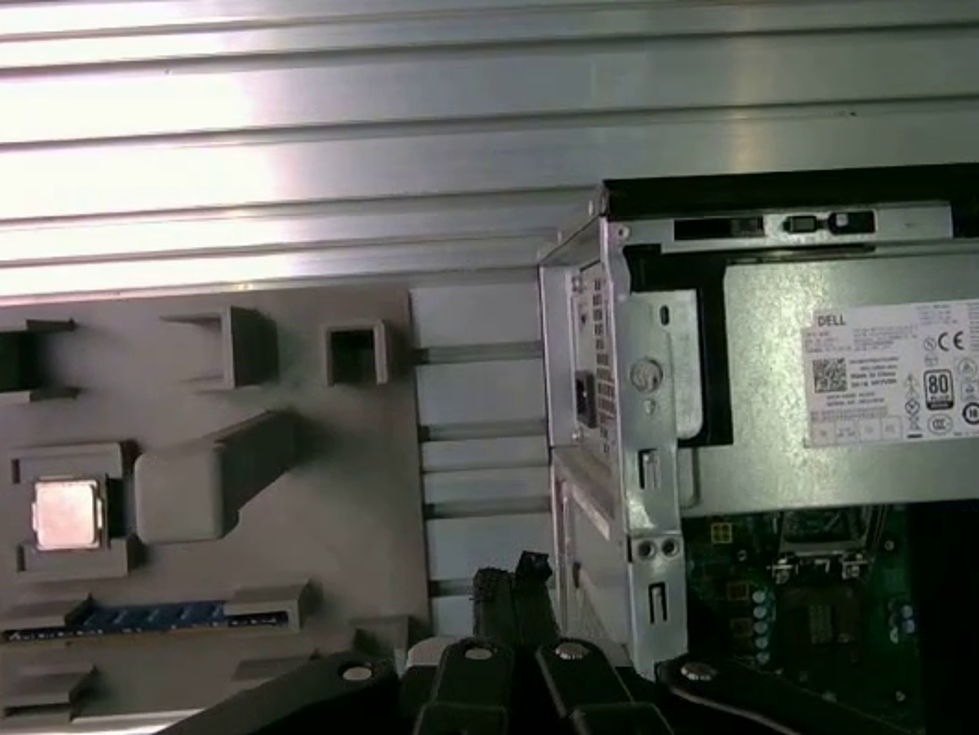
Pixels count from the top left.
(1) Teleop here, how wide is the cpu @ (x=67, y=514) so I can set the jaws?
A: 34 mm B: 54 mm
Solution: A
